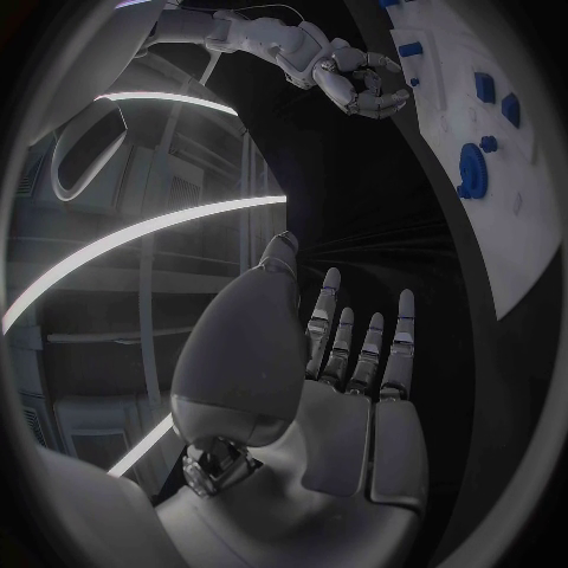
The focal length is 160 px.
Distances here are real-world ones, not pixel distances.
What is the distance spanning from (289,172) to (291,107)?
1.843ft

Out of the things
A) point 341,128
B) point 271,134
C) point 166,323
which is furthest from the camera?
point 166,323

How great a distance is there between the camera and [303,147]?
118.7cm

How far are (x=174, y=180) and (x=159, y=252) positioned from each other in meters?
0.971

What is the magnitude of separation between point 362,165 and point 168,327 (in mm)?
2558

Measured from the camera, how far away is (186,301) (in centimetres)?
199.5

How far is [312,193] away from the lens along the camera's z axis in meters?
1.490

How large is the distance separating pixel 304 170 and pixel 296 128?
1.137 ft

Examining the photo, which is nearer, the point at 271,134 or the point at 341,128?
the point at 341,128

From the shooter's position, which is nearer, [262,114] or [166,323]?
[262,114]

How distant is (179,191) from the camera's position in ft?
6.614

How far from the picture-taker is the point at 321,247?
1.401 metres

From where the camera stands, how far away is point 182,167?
202.8 centimetres

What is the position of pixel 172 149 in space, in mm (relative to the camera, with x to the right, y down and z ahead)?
(-1814, -1718, 1846)

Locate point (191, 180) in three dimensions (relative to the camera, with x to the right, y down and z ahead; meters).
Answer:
(-1.538, -1.348, 2.146)

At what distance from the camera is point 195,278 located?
2.026 meters

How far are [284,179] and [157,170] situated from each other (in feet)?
6.407

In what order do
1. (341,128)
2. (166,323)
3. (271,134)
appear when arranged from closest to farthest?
1. (341,128)
2. (271,134)
3. (166,323)

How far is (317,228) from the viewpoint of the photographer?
64.61 inches

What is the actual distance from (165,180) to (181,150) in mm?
532

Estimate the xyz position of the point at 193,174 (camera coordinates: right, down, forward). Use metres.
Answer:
(-1.512, -1.436, 2.152)

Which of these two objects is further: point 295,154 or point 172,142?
point 172,142

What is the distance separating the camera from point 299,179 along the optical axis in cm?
146.7
